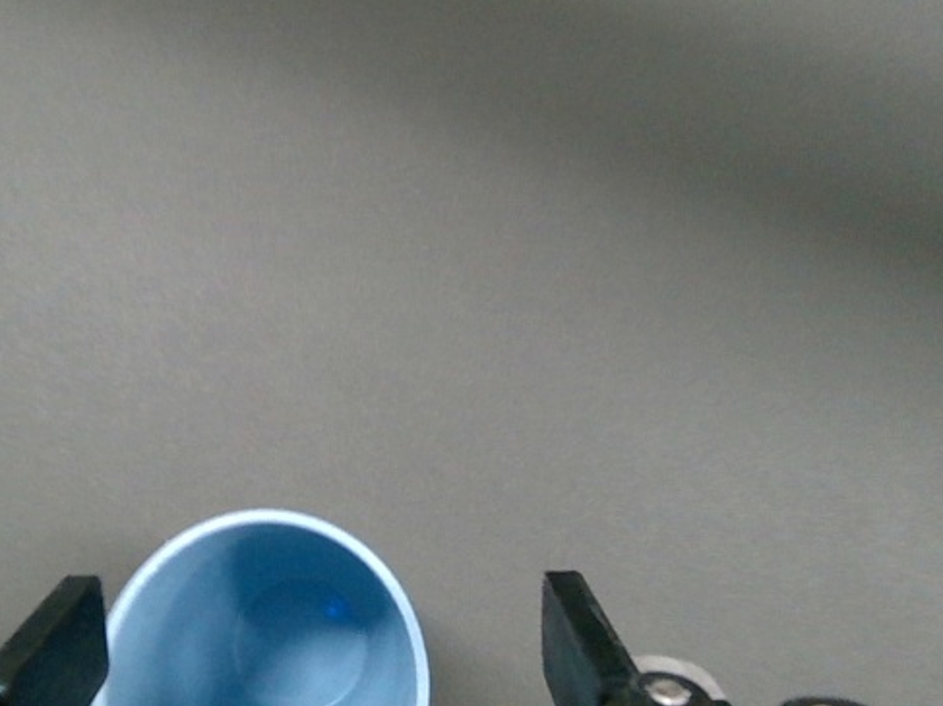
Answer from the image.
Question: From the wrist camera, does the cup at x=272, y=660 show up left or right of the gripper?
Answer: left

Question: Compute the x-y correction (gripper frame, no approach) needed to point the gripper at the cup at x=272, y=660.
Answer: 1.0 inches to the left, 2.4 inches down

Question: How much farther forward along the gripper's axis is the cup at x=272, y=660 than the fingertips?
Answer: 3.8 inches

